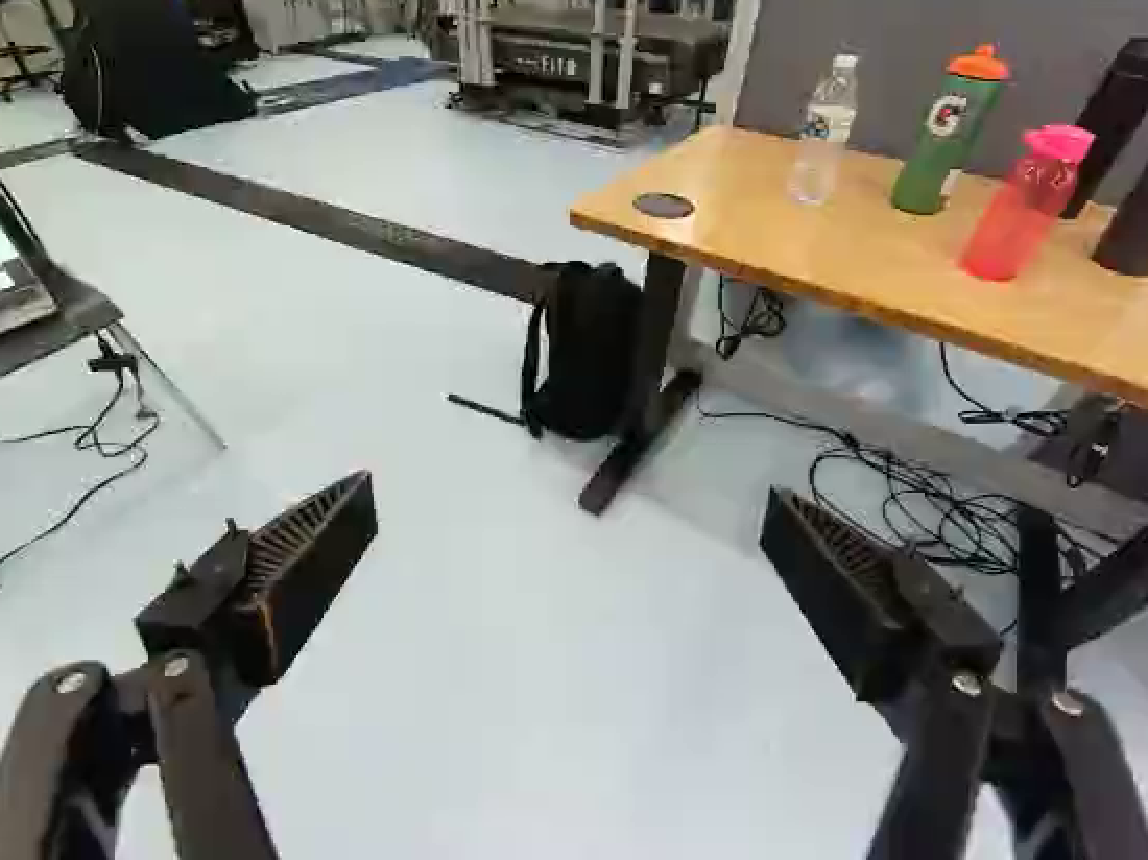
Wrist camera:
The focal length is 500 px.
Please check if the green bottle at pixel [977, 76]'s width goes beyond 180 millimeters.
nope

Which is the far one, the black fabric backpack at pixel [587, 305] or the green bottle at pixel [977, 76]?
black fabric backpack

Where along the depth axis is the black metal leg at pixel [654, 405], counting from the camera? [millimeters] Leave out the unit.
1184

